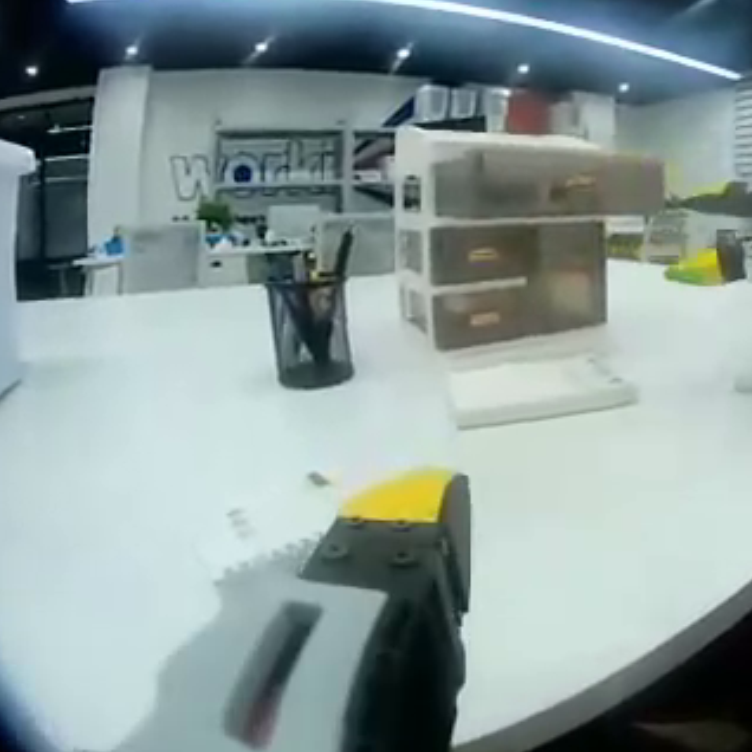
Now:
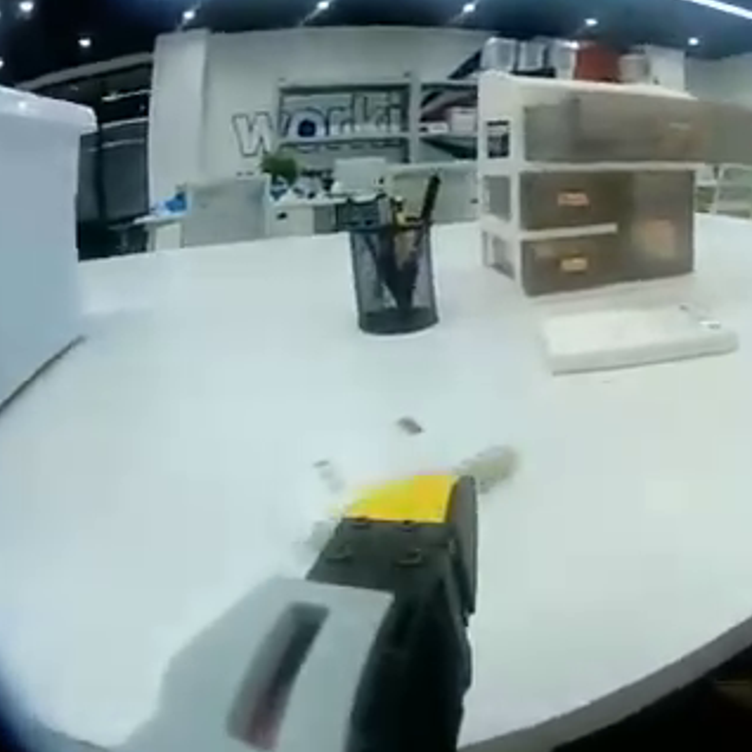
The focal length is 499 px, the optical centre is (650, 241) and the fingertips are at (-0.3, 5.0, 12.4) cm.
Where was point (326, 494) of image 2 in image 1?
[237, 541]
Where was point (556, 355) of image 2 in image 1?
[461, 410]
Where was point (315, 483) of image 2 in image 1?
[228, 531]
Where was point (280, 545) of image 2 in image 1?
[199, 589]
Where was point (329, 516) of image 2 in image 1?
[238, 561]
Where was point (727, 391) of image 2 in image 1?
[629, 441]
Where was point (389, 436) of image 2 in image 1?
[299, 488]
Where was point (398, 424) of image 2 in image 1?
[308, 477]
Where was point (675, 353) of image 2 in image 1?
[575, 407]
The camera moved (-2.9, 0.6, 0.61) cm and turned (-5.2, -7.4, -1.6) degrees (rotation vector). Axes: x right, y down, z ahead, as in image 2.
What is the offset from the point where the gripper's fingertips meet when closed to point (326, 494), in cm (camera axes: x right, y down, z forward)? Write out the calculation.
Match in image 1: (237, 541)
Lens distortion: too large to triangulate
Depth by eye ≈ 16.7 cm
Right of the camera ≈ -14.5 cm
Down from the camera ≈ 11.3 cm
From the fingertips = (right, down, depth) - fingertips = (-14.5, 11.3, 16.7) - (-0.3, 5.0, 12.4) = (-14.2, 6.3, 4.3) cm
Between the fingers? no
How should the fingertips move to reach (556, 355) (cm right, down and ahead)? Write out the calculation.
Match in image 1: (461, 410)
Lens distortion: too large to triangulate
Depth by eye ≈ 33.9 cm
Right of the camera ≈ -6.6 cm
Down from the camera ≈ 8.0 cm
From the fingertips = (right, down, depth) - fingertips = (-6.6, 8.0, 33.9) - (-0.3, 5.0, 12.4) = (-6.3, 3.0, 21.5) cm
Between the fingers? no
